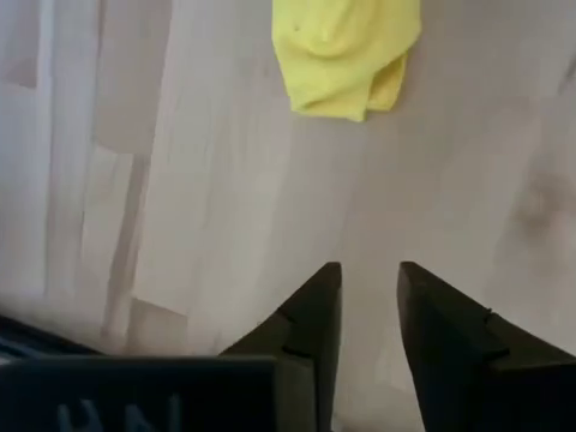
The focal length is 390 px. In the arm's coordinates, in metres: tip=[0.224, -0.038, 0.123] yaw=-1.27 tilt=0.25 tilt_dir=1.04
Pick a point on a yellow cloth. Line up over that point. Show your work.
Yellow cloth: at (343, 40)
Where the gripper would land: (385, 214)
Offset right in the image: about -0.023 m
Offset up in the image: about 0.098 m
Image right, in the arm's axes = (cos(yaw), sin(yaw)) = (cos(-1.27), sin(-1.27)) = (0.296, -0.955)
Image up, in the arm's axes = (-sin(yaw), cos(yaw)) = (0.955, 0.296)
Move = offset right * image right + offset up * image up = -0.023 * (0.296, -0.955) + 0.098 * (0.955, 0.296) = (0.087, 0.051) m
New position = tip + move = (0.224, -0.038) + (0.087, 0.051) = (0.311, 0.013) m
Distance to move = sqrt(0.087^2 + 0.051^2) = 0.101 m
Lined up to begin with (within 0.02 m)? 0.101 >= 0.02, so no
